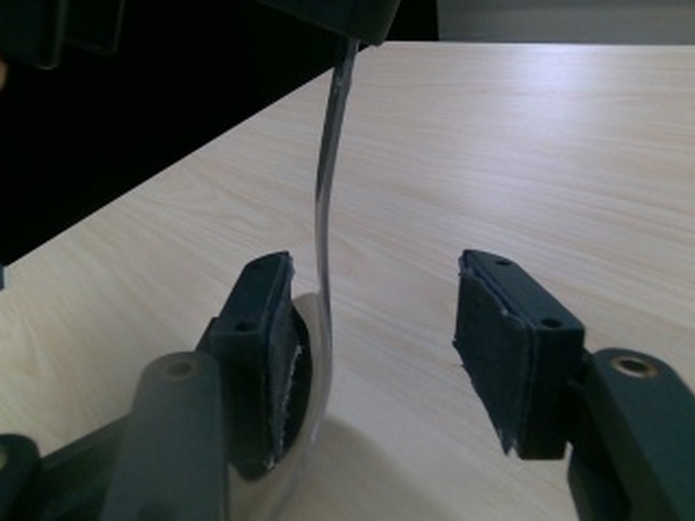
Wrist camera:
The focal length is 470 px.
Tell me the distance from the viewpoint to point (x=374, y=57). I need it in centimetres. 58.1 centimetres
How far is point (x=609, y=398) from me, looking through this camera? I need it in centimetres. 6.5 centimetres
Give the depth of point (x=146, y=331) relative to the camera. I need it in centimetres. 29.5 centimetres
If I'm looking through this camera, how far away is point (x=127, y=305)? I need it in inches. 12.7 inches
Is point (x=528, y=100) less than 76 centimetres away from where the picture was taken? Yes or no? yes
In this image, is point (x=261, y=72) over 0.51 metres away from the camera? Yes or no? yes
